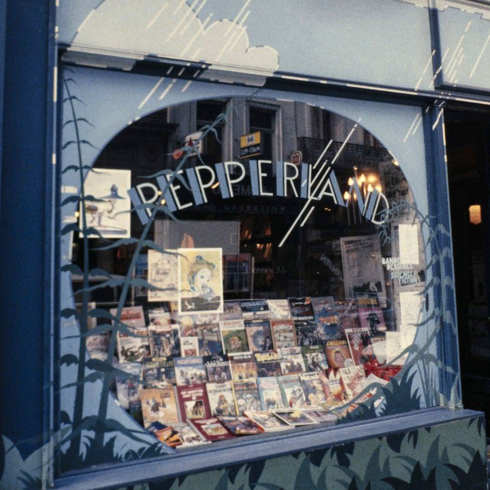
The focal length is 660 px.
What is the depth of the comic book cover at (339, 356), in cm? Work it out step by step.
Edge pixels: (333, 339), (341, 368)
Physical size ≈ 22.9 cm
Apparent size = √((341 - 333)² + (368 - 339)²) = 30 px
Depth = focal length · physical size / apparent size = 660 · 22.9 / 30 = 503.8 cm
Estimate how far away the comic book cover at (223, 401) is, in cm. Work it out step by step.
Edge pixels: (219, 382), (223, 416)
Physical size ≈ 23.3 cm
Apparent size = √((223 - 219)² + (416 - 382)²) = 34 px
Depth = focal length · physical size / apparent size = 660 · 23.3 / 34 = 452.3 cm
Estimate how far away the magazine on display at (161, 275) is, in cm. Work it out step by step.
Edge pixels: (163, 251), (163, 301)
Physical size ≈ 32.0 cm
Apparent size = 301 - 251 = 50 px
Depth = focal length · physical size / apparent size = 660 · 32.0 / 50 = 422.4 cm
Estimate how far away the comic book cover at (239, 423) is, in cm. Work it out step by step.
Edge pixels: (220, 417), (264, 431)
Physical size ≈ 31.1 cm
Apparent size = √((264 - 220)² + (431 - 417)²) = 46 px
Depth = focal length · physical size / apparent size = 660 · 31.1 / 46 = 446.2 cm
